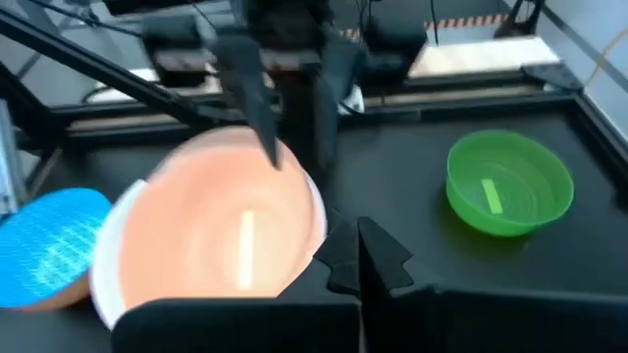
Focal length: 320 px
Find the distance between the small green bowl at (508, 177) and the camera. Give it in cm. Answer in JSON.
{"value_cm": 37.3}

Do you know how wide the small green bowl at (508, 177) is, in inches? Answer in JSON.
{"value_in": 4.9}

